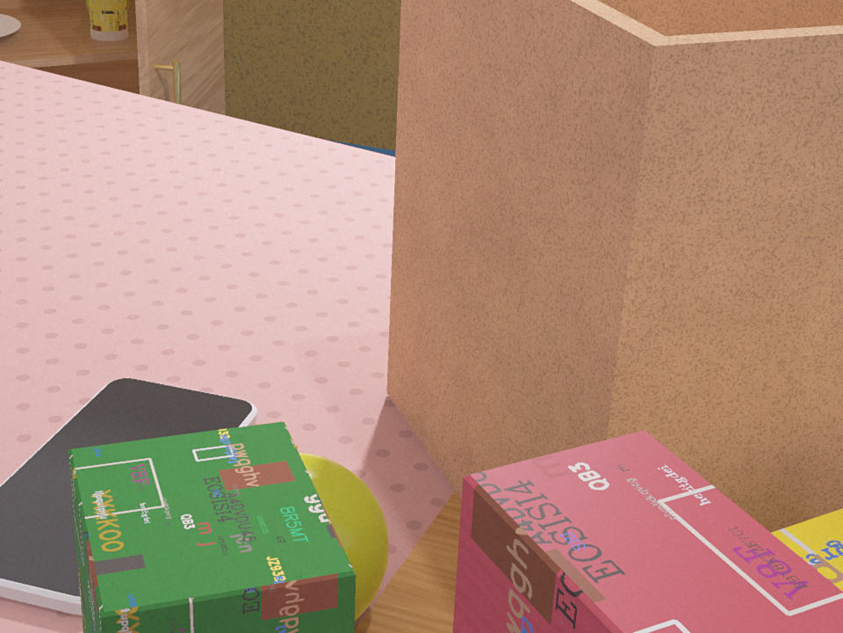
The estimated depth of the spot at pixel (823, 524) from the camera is 432 millimeters.
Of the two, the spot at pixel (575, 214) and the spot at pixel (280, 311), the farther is the spot at pixel (280, 311).
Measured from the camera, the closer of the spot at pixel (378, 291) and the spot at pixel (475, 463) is the spot at pixel (475, 463).
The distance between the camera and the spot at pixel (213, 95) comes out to 2213 millimeters.
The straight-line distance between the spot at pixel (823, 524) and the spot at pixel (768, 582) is 238 millimeters.
